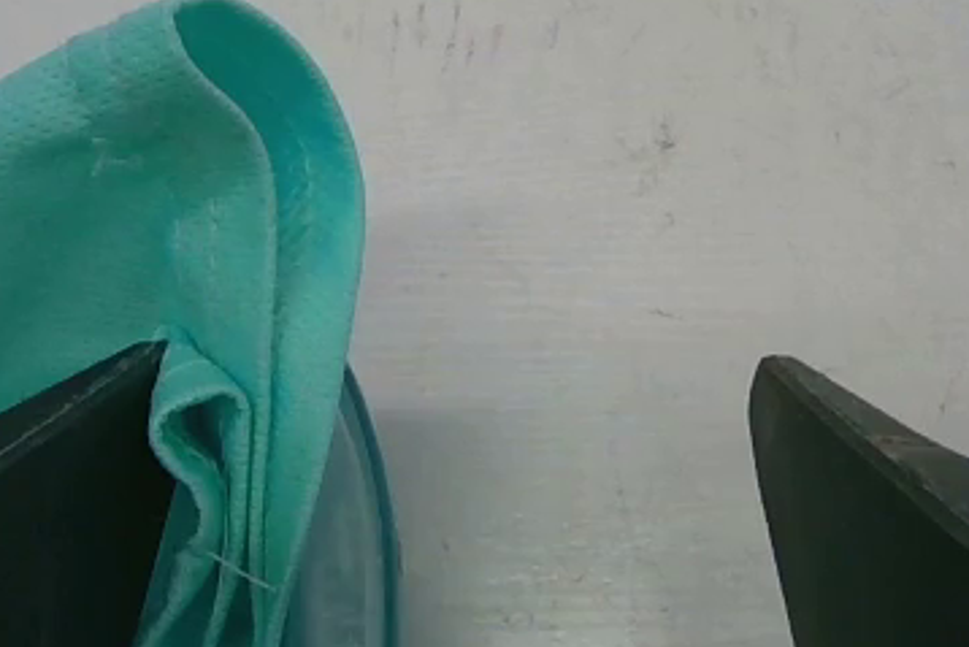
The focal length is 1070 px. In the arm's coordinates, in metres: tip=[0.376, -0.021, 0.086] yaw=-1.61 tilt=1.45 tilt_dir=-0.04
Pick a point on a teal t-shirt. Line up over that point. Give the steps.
Teal t-shirt: pixel (44, 242)
Where the gripper would land: (493, 538)
Offset right in the image ≈ -0.053 m
Offset up in the image ≈ 0.009 m
Image right, in the arm's axes = (cos(yaw), sin(yaw)) = (cos(-1.61), sin(-1.61)) = (-0.039, -0.999)
Image up, in the arm's axes = (-sin(yaw), cos(yaw)) = (0.999, -0.039)
Move = offset right × image right + offset up × image up = -0.053 × (-0.039, -0.999) + 0.009 × (0.999, -0.039) = (0.011, 0.053) m
Target = tip + move = (0.376, -0.021) + (0.011, 0.053) = (0.387, 0.032) m
Distance to move = √(0.011² + 0.053²) = 0.054 m
Lined up to begin with (within 0.02 m)? 0.054 ≥ 0.02, so no
